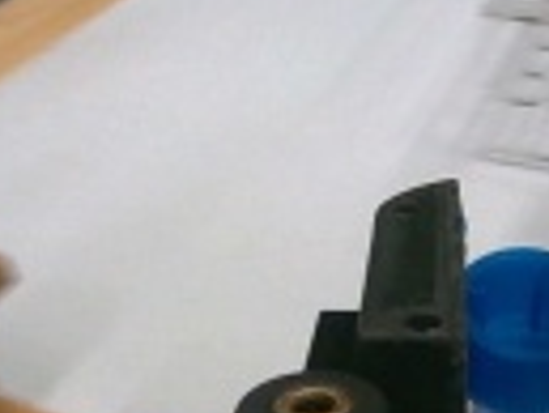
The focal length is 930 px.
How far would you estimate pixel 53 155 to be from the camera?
0.435 meters

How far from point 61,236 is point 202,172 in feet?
0.209

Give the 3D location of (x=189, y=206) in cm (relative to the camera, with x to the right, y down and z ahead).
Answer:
(-3.3, 0.0, 39.3)

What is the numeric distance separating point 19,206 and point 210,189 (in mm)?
79

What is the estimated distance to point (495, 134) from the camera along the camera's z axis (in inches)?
16.04

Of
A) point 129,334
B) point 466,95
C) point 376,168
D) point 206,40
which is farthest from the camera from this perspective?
point 206,40

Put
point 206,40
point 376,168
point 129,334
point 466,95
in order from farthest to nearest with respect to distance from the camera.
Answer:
point 206,40
point 466,95
point 376,168
point 129,334

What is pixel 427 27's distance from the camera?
48.9 cm

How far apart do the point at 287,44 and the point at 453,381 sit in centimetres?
42.7

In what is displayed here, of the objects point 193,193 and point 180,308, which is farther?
point 193,193

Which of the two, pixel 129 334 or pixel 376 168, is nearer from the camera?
pixel 129 334

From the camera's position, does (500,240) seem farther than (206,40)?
No

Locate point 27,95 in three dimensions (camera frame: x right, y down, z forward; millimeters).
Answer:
(-117, -54, 480)

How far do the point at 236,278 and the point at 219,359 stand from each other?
40 millimetres

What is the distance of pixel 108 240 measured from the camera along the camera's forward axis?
1.257 ft

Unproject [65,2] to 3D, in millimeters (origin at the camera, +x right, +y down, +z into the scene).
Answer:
(-125, -126, 606)

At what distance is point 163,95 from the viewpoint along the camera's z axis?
1.521 feet

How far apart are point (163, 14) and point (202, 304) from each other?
0.237 m

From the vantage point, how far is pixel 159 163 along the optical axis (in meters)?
0.419

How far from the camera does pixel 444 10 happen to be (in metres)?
0.504

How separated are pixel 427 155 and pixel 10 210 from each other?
0.576 ft

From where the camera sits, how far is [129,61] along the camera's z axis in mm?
495

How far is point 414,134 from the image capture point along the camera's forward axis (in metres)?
0.415
